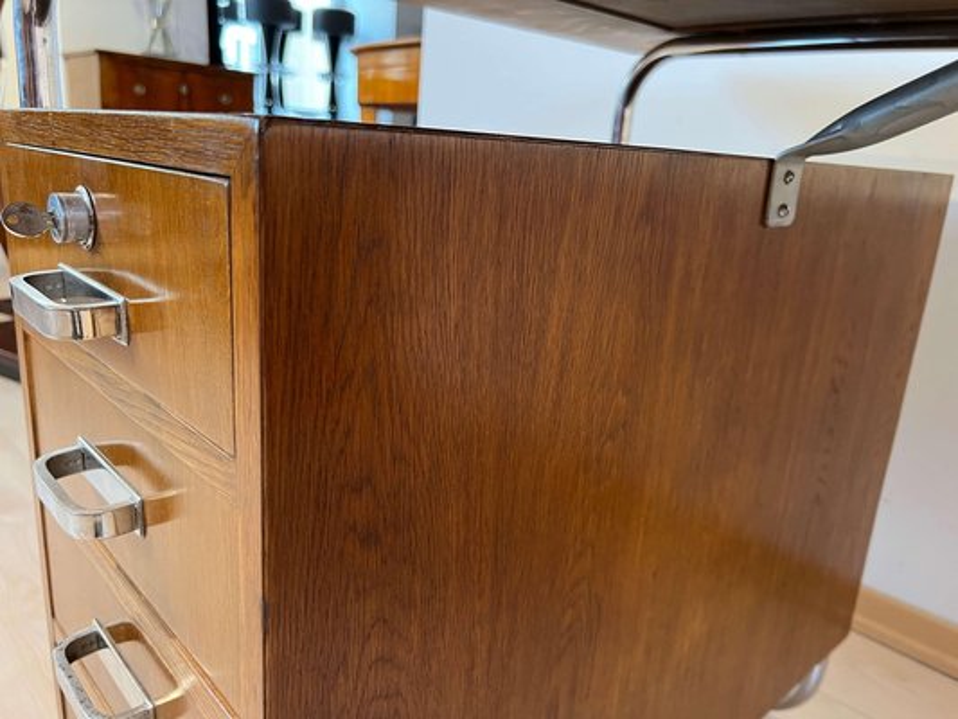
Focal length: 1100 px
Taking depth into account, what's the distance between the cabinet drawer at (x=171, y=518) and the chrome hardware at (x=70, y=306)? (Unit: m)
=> About 0.131 meters apart.
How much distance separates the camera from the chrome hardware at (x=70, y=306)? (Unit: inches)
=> The camera is 23.5 inches from the chrome hardware at (x=70, y=306).
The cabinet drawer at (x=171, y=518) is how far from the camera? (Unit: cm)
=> I'd say 62.2 centimeters.
